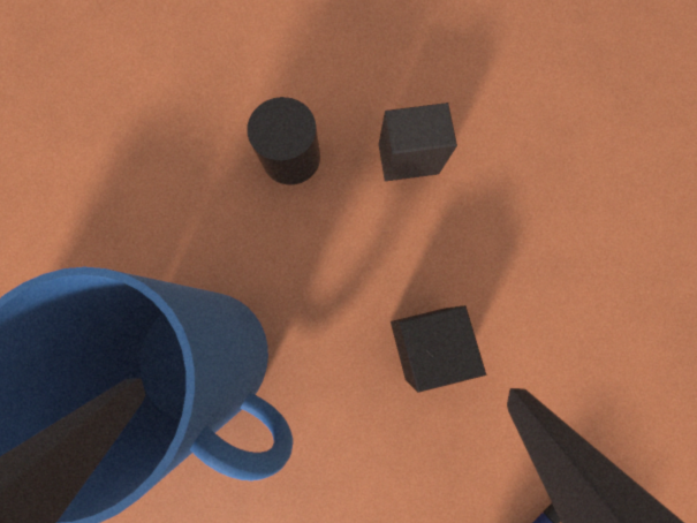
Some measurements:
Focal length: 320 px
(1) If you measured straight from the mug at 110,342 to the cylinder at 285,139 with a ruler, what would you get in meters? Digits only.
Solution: 0.16
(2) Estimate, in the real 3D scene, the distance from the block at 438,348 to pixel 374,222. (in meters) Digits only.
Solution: 0.10
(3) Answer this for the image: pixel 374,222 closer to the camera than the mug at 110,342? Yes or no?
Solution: no
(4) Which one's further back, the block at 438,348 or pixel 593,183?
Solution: pixel 593,183
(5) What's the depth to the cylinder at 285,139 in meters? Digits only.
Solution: 0.21
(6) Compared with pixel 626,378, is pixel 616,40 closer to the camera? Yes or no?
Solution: no
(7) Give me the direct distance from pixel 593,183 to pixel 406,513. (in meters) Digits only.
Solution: 0.26
